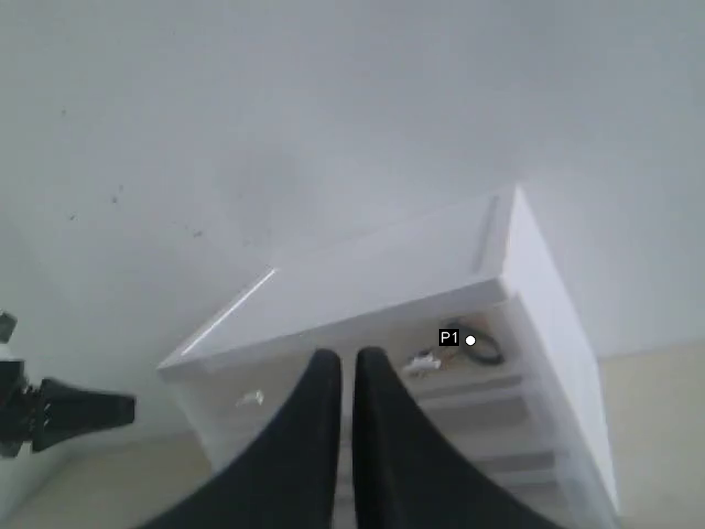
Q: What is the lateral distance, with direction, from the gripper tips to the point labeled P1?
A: 0.096 m right
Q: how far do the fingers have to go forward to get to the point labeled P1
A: 0.265 m
